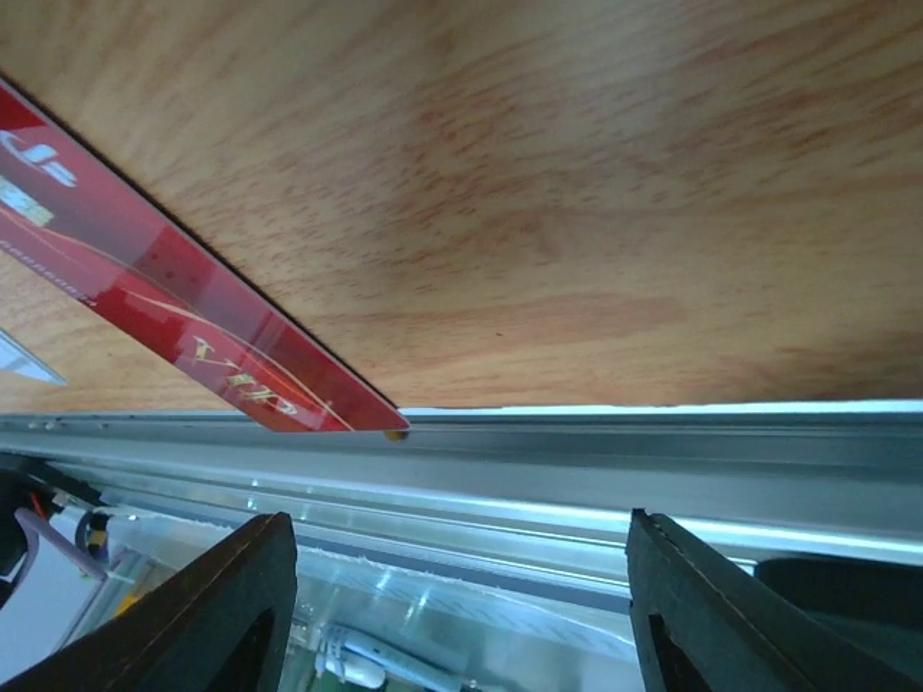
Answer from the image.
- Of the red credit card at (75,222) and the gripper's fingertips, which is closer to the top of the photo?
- the red credit card at (75,222)
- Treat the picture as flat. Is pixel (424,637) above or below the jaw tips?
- below
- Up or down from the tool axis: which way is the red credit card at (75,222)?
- up
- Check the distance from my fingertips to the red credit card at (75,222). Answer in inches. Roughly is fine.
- approximately 3 inches
